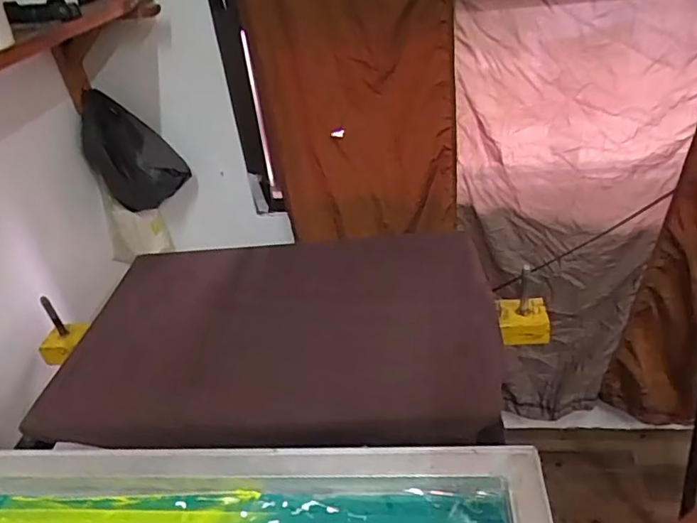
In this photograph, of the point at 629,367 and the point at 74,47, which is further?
the point at 629,367

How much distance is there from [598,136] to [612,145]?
31mm

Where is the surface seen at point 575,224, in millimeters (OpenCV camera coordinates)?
(468, -76, 1134)

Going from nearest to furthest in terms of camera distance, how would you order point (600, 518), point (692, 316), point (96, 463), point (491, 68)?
point (96, 463)
point (491, 68)
point (692, 316)
point (600, 518)

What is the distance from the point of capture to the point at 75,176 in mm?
1101

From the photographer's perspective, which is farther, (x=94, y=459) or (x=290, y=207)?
(x=290, y=207)

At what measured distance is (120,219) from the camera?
1.19 metres

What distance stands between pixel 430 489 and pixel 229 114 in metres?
0.86

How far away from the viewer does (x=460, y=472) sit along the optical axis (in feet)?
1.83

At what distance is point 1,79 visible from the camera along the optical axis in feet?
3.01

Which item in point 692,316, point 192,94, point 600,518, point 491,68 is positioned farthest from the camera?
point 600,518

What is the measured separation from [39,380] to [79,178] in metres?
0.41

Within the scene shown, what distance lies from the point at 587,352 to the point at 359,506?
3.155ft

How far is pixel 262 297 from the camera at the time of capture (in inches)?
35.16

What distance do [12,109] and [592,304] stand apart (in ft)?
4.02

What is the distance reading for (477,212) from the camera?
119.4 centimetres

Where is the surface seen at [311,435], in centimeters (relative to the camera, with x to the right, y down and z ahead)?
(-4.6, 21.7, 68.6)

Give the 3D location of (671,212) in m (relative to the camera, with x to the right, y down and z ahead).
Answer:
(0.635, -0.096, 1.081)

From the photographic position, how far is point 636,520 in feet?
4.54

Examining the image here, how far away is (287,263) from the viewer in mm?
922

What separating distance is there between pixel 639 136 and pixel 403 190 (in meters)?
0.48

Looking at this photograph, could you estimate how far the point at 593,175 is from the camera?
109.6 centimetres
